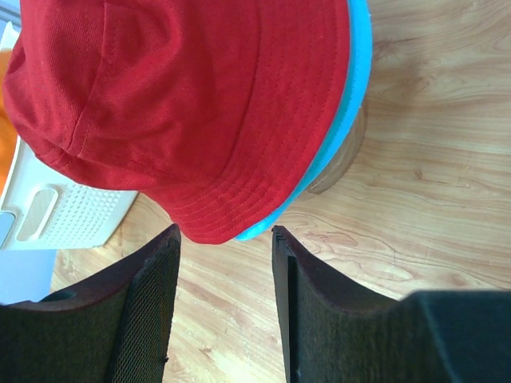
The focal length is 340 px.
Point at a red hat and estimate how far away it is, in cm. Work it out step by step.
Location: (172, 95)
Edges: (12, 122), (331, 122)
Size in pixels = 331 − 12 = 319 px
Actual size ≈ 17.3 cm
Depth = focal length × actual size ÷ size in pixels = 340 × 17.3 ÷ 319 = 18.4 cm
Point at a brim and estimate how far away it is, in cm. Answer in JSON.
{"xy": [217, 207], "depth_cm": 22.8}
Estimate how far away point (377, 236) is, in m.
0.290
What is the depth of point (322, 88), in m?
0.184
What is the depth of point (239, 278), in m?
0.395
